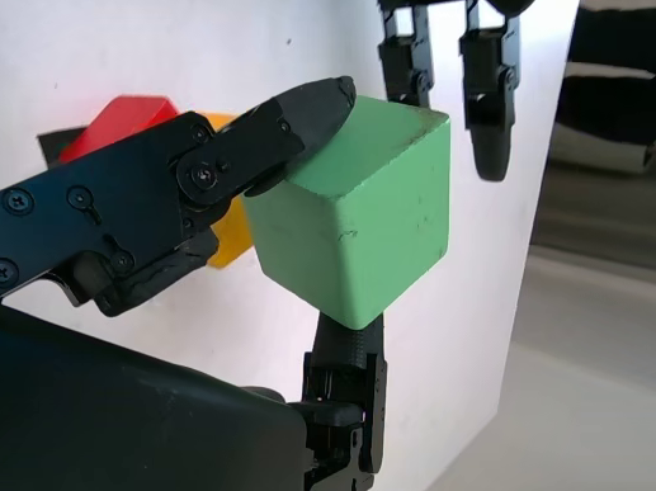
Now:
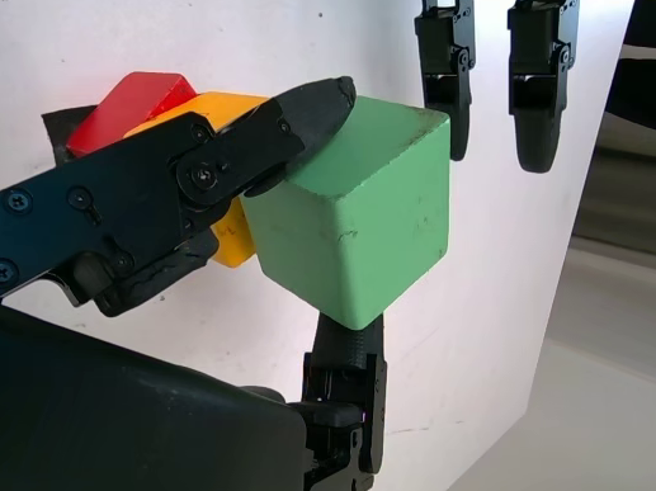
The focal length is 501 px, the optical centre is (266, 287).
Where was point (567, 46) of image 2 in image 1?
[512, 68]
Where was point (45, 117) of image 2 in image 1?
[39, 137]
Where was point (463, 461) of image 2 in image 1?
[440, 462]
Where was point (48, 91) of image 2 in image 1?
[42, 115]
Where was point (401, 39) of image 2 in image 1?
[364, 65]
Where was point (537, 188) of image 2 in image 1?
[494, 197]
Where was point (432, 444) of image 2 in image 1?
[409, 446]
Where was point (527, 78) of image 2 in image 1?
[479, 97]
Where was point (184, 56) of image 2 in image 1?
[166, 80]
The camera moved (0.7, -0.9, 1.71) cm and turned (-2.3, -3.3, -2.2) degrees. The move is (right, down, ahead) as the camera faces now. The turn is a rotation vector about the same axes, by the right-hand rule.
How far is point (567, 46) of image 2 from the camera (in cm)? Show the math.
Same point in image 1: (512, 68)
Lens distortion: small
Without the rotation = (512, 68) rotated by (2.3, 3.3, 2.2) degrees = (563, 47)
Shift in x = 563 - 567 = -4 px, too small to triangulate
Depth: about 26.8 cm
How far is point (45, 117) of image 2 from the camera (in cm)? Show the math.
Same point in image 1: (39, 137)
Lens distortion: small
Without the rotation = (39, 137) rotated by (2.3, 3.3, 2.2) degrees = (76, 111)
Shift in x = 76 - 45 = 31 px
Pixels from centre = 76 - 266 = -190 px
Depth = (focal length * move right - pixels from centre * move ahead) / shift = (501 * 0.7 - (-190) * 1.71) / 31 = (350.7 - (-324.9)) / 31 = 675.6 / 31 = 21.8 cm
